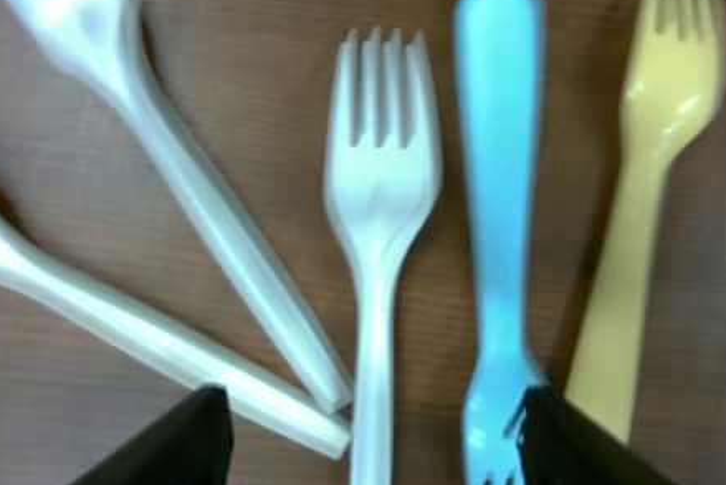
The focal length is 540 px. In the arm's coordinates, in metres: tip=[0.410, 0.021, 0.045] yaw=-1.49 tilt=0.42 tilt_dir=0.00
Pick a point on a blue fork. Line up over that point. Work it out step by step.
Blue fork: at (500, 15)
Going straight down, the gripper lands at: (369, 336)
Offset right in the image ~ 0.034 m
Offset up in the image ~ 0.087 m
Image right, in the arm's axes = (cos(yaw), sin(yaw)) = (cos(-1.49), sin(-1.49)) = (0.081, -0.997)
Image up, in the arm's axes = (-sin(yaw), cos(yaw)) = (0.997, 0.081)
Move = offset right * image right + offset up * image up = 0.034 * (0.081, -0.997) + 0.087 * (0.997, 0.081) = (0.089, -0.027) m
Goal = tip + move = (0.410, 0.021) + (0.089, -0.027) = (0.499, -0.006) m
Length of the move = sqrt(0.089**2 + (-0.027)**2) = 0.093 m
Lined up before the move (within 0.02 m)? 0.093 >= 0.02, so no
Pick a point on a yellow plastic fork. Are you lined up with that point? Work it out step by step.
Yellow plastic fork: at (680, 52)
Going straight down, the gripper lands at: (369, 336)
Offset right in the image ~ 0.083 m
Offset up in the image ~ 0.078 m
Image right, in the arm's axes = (cos(yaw), sin(yaw)) = (cos(-1.49), sin(-1.49)) = (0.081, -0.997)
Image up, in the arm's axes = (-sin(yaw), cos(yaw)) = (0.997, 0.081)
Move = offset right * image right + offset up * image up = 0.083 * (0.081, -0.997) + 0.078 * (0.997, 0.081) = (0.084, -0.076) m
Goal = tip + move = (0.410, 0.021) + (0.084, -0.076) = (0.494, -0.055) m
Length of the move = sqrt(0.084**2 + (-0.076)**2) = 0.113 m
Lined up (within 0.02 m)? 0.113 >= 0.02, so no
